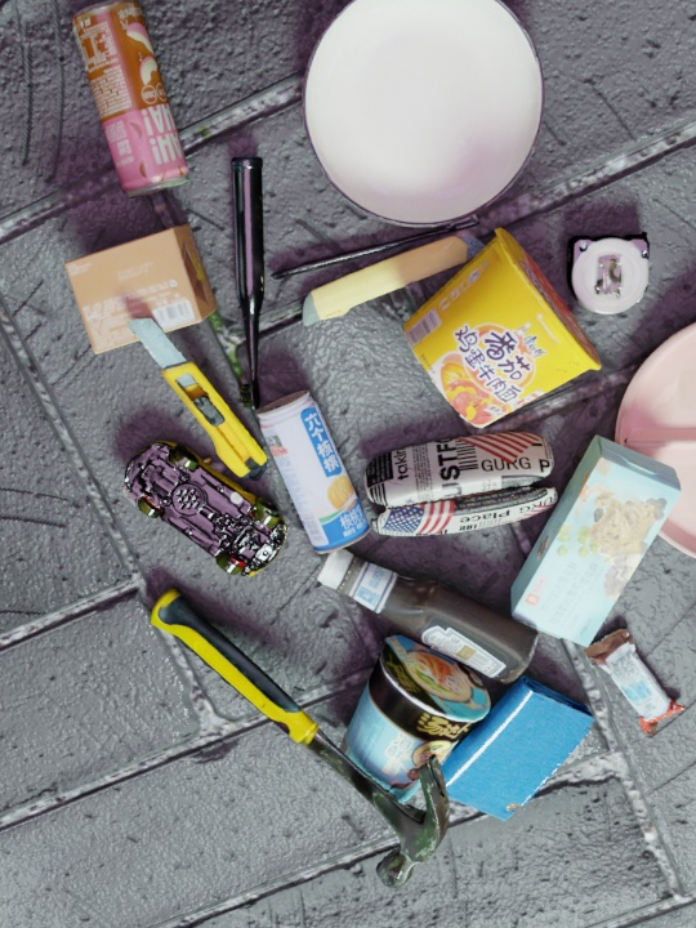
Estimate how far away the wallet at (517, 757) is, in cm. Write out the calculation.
Edge pixels: (563, 695), (462, 804)
Real size across the line of sight ≈ 13.4 cm
Apparent size = √((563 − 462)² + (804 − 695)²) = 149 px
Focal length ≈ 1180 px
Distance from the camera = focal length × real size ÷ apparent size = 1180 × 13.4 ÷ 149 = 106.1 cm
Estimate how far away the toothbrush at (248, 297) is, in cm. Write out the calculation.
Edge pixels: (247, 157), (251, 409)
Real size across the line of sight ≈ 21.4 cm
Apparent size = √((251 − 247)² + (409 − 157)²) = 252 px
Distance from the camera = focal length × real size ÷ apparent size = 1180 × 21.4 ÷ 252 = 100.2 cm
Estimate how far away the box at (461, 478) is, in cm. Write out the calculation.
Edge pixels: (368, 496), (554, 467)
Real size across the line of sight ≈ 16.3 cm
Apparent size = √((554 − 368)² + (496 − 467)²) = 188 px
Distance from the camera = focal length × real size ÷ apparent size = 1180 × 16.3 ÷ 188 = 102.3 cm
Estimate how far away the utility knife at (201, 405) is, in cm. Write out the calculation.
Edge pixels: (135, 317), (258, 476)
Real size across the line of sight ≈ 16.6 cm
Apparent size = √((258 − 135)² + (476 − 317)²) = 201 px
Distance from the camera = focal length × real size ÷ apparent size = 1180 × 16.6 ÷ 201 = 97.5 cm
